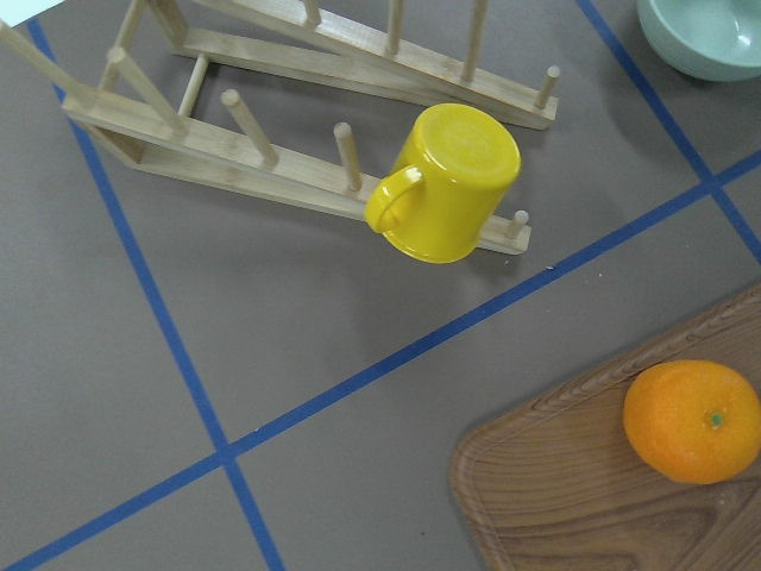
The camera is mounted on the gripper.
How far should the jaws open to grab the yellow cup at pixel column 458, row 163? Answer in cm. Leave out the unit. 6.3
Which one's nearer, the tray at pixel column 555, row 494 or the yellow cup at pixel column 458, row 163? yellow cup
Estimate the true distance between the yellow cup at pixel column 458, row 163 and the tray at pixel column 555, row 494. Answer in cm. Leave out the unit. 22.5
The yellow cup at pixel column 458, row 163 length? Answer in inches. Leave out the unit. 3.7
